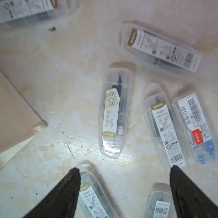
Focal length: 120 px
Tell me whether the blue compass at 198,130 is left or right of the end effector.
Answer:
Right, I think.
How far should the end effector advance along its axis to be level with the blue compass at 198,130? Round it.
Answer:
10 cm.
